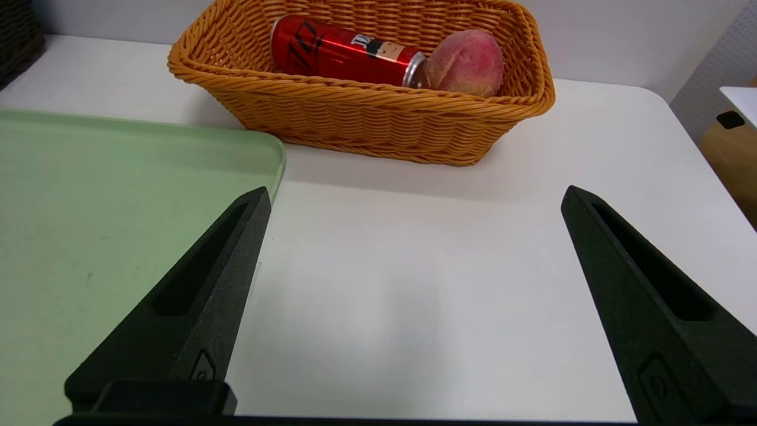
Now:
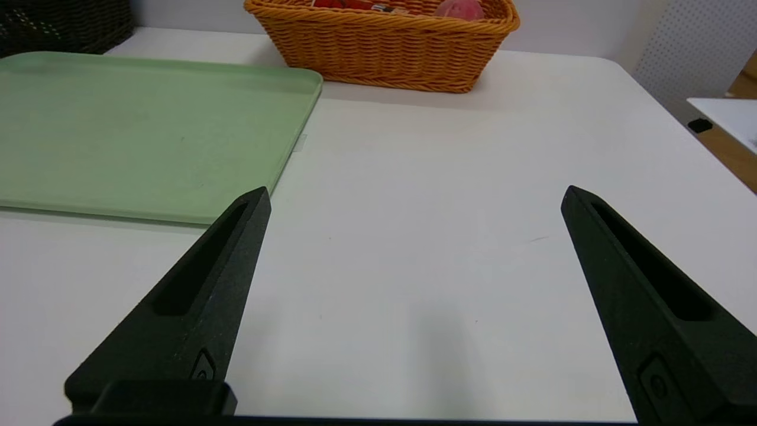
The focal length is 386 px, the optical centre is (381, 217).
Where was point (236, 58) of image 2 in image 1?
[179, 100]
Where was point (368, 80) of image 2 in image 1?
[346, 146]
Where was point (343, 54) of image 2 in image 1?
[312, 121]
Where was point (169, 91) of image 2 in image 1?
[82, 174]
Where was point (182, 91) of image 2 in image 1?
[100, 173]
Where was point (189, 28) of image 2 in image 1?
[122, 40]
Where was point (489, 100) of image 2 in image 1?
[503, 179]
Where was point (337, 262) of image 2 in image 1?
out of view
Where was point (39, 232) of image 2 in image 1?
out of view
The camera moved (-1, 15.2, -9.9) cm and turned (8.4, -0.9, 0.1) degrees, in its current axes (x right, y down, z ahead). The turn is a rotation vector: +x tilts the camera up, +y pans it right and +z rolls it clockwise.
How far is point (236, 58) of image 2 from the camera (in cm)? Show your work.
In image 1: (179, 100)
Lens distortion: small
Corrected for the turn = (179, 100) rotated by (-8.4, 0.9, -0.1) degrees = (193, 161)
Shift in y = 161 - 58 = 103 px
Pixels from centre = 161 - 217 = -56 px
Depth = (focal length · move down - pixels from centre · move ahead) / shift = (386 · 15.2 - (-56) · (-9.9)) / 103 = (5867.2 - 554.4) / 103 = 5312.8 / 103 = 51.6 cm
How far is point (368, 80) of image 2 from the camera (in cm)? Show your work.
In image 1: (346, 146)
Lens distortion: small
Corrected for the turn = (346, 146) rotated by (-8.4, 0.9, -0.1) degrees = (353, 203)
Shift in y = 203 - 80 = 123 px
Pixels from centre = 203 - 217 = -14 px
Depth = (focal length · move down - pixels from centre · move ahead) / shift = (386 · 15.2 - (-14) · (-9.9)) / 123 = (5867.2 - 138.6) / 123 = 5728.6 / 123 = 46.6 cm
